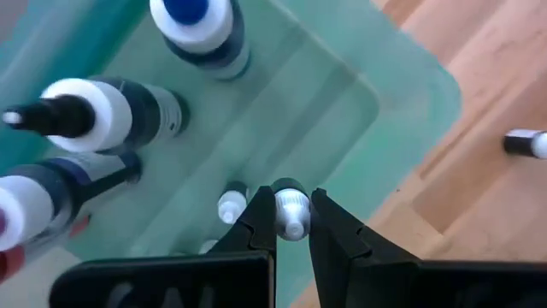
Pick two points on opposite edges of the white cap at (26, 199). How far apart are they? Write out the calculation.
True size ≈ 2.5 cm
Edges: (26, 178), (26, 239)
Apparent size = 239 − 178 = 61 px
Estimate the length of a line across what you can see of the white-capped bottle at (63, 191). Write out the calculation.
True size ≈ 3.1 cm
Edges: (51, 158), (74, 217)
Apparent size = √((74 − 51)² + (217 − 158)²) = 63 px
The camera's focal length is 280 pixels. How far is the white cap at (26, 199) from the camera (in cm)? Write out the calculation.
Distance from the camera = focal length × true size / apparent size = 280 × 2.5 / 61 = 11.5 cm
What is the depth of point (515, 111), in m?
0.203
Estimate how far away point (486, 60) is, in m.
0.197
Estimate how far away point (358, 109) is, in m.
0.199
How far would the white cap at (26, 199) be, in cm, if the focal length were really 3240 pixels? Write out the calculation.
Distance from the camera = focal length × true size / apparent size = 3240 × 2.5 / 61 = 132.8 cm
